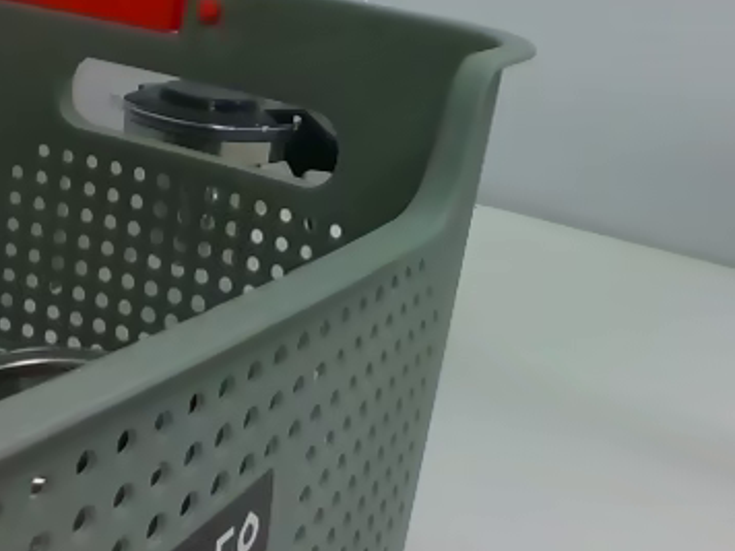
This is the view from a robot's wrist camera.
Operator: At what distance from the camera does pixel 178,180 appear in cm?
Robot: 43.7
Operator: Could you estimate how far pixel 318,31 is from the camera in cm?
Robot: 40.1
Operator: What is the direct line distance between pixel 213,34 and pixel 178,180 in cm?
Robot: 5.3
Operator: what is distance of pixel 27,527 to the camera
Report lengths in cm.
Robot: 18.7
Operator: What's the distance to pixel 655,389 from the camera position in cm?
Robot: 63.6
